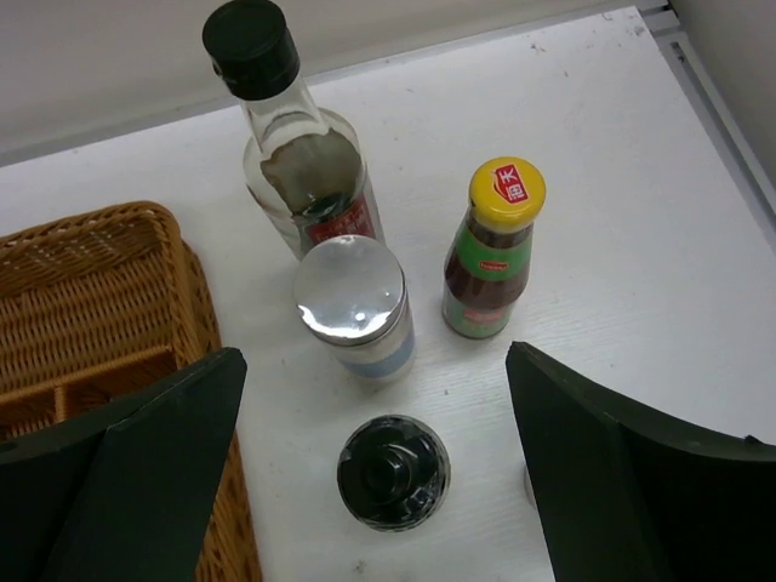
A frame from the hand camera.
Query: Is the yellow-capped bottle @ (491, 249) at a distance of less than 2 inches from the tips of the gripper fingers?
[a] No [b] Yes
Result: a
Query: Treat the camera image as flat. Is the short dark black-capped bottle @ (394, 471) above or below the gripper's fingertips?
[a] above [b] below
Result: b
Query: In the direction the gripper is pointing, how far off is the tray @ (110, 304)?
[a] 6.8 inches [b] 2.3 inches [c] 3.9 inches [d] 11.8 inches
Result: a
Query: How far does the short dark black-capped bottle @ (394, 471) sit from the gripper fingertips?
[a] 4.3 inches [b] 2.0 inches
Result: a
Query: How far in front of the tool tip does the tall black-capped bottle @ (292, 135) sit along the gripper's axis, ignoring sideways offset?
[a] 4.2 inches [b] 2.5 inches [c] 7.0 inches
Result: a
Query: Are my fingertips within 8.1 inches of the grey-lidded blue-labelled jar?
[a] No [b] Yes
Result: b
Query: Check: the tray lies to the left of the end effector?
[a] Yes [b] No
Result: a
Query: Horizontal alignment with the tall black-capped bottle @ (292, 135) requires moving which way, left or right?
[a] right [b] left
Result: b
